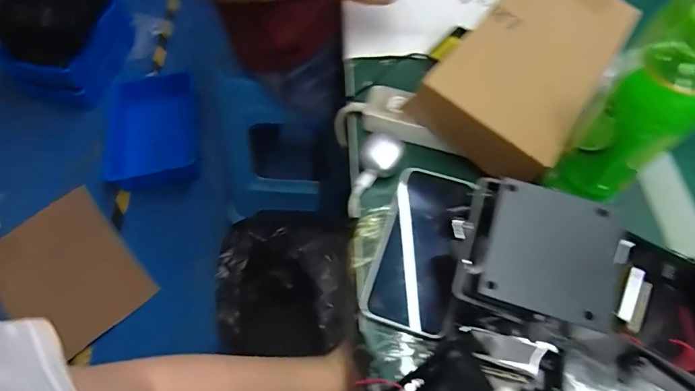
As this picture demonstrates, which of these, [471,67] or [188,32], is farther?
[188,32]

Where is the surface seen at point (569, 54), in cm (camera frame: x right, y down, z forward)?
(23.2, -14.7, 43.8)

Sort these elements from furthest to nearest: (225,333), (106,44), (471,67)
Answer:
1. (106,44)
2. (225,333)
3. (471,67)

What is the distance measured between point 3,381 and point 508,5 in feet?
1.616

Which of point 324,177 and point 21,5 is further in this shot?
point 21,5

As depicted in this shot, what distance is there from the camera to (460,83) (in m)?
0.406

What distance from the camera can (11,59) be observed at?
1.219m

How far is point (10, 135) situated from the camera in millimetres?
1298

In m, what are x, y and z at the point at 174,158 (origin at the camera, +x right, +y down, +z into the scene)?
(-0.505, -0.107, 1.222)

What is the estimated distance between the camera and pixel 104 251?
1.150 metres

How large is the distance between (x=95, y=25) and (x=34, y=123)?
371 millimetres

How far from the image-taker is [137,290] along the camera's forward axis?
112.5 cm

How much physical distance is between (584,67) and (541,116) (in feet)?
0.251

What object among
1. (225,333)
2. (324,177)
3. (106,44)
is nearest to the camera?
(225,333)

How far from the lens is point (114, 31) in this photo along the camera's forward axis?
1.325m

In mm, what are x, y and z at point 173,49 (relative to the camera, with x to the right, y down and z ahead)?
(-585, -490, 1410)

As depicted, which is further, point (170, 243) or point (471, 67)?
point (170, 243)

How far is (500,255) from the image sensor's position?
0.902 feet

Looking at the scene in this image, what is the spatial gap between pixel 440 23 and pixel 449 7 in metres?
0.020

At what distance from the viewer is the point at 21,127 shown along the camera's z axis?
130.7 cm

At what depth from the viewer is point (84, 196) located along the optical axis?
1.191 m

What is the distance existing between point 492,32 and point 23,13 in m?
1.277

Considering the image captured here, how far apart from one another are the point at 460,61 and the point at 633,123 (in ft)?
0.537
